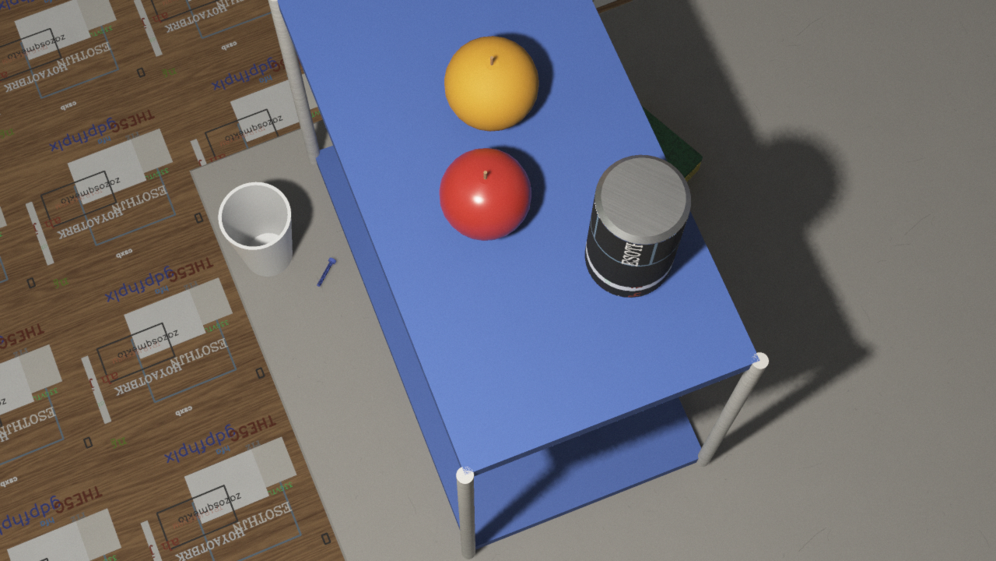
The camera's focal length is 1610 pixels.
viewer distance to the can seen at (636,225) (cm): 109
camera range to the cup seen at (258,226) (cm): 155
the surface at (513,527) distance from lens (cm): 146
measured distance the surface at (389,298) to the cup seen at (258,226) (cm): 15
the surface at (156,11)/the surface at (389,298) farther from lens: surface at (156,11)
